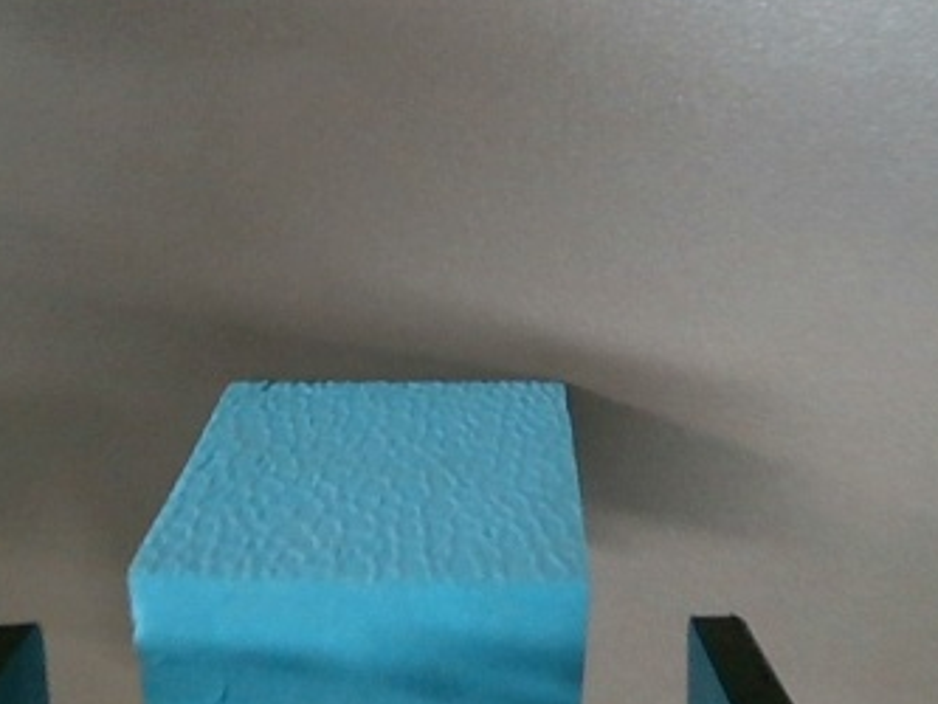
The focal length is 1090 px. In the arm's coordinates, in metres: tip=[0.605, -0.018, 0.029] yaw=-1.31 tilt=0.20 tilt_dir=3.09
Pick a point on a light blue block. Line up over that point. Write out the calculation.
Light blue block: pixel (370, 646)
Going straight down, the gripper lands at: (371, 634)
Gap right in the image ~ 0.002 m
Gap up in the image ~ 0.017 m
Image right, in the arm's axes = (cos(yaw), sin(yaw)) = (cos(-1.31), sin(-1.31)) = (0.258, -0.966)
Image up, in the arm's axes = (-sin(yaw), cos(yaw)) = (0.966, 0.258)
Move = gap right * image right + gap up * image up = 0.002 * (0.258, -0.966) + 0.017 * (0.966, 0.258) = (0.017, 0.002) m
New position = tip + move = (0.605, -0.018) + (0.017, 0.002) = (0.622, -0.016) m
Distance to move = sqrt(0.017**2 + 0.002**2) = 0.017 m
Lined up before moving (within 0.02 m)? 0.017 < 0.02, so yes
